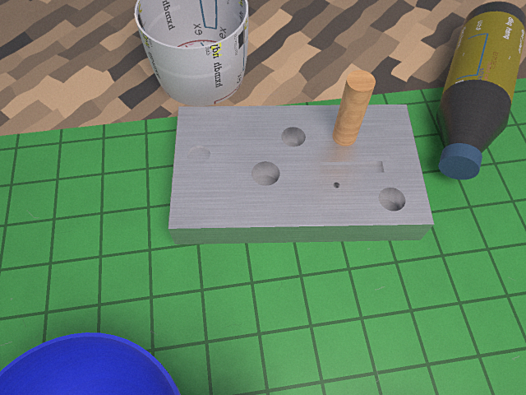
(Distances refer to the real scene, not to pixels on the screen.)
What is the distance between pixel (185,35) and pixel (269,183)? 186 mm
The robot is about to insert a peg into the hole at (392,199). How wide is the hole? 20 mm
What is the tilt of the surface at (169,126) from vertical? 90°
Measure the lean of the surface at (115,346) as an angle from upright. 11°
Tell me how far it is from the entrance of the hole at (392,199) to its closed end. 19 mm
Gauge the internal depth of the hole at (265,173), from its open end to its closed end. 21 mm
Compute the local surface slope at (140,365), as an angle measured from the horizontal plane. 63°
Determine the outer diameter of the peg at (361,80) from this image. 20 mm
